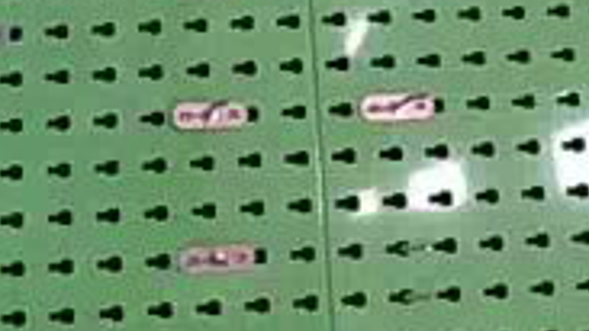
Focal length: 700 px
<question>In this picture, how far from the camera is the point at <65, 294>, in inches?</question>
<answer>27.7 in</answer>
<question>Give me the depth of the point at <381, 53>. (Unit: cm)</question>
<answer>76.7 cm</answer>
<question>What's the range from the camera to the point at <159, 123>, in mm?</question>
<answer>758 mm</answer>
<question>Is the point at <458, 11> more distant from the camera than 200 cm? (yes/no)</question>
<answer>No</answer>
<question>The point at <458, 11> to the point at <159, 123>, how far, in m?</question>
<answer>0.355 m</answer>
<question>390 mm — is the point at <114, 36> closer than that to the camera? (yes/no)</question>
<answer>No</answer>
